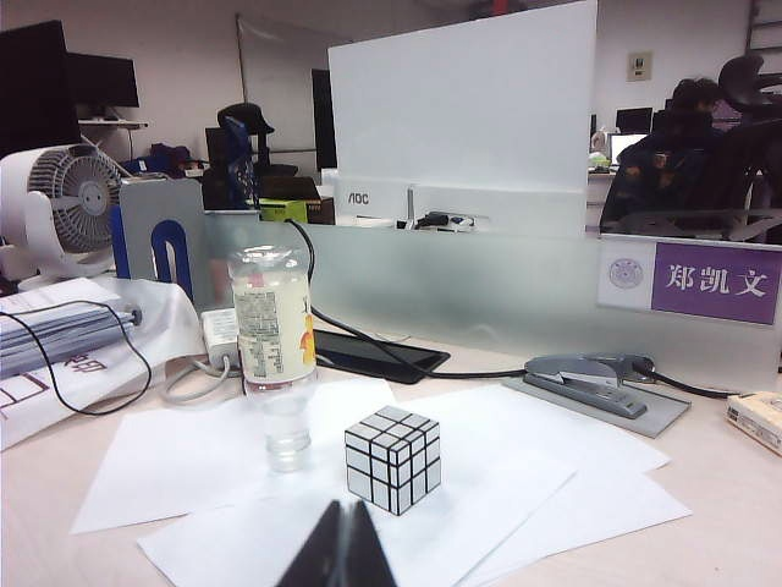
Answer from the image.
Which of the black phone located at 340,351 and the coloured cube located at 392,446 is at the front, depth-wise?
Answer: coloured cube
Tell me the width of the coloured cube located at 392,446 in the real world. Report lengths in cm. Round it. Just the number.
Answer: 8
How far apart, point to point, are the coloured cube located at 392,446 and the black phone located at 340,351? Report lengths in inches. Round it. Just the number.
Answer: 13
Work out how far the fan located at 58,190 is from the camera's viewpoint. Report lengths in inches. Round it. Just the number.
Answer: 38
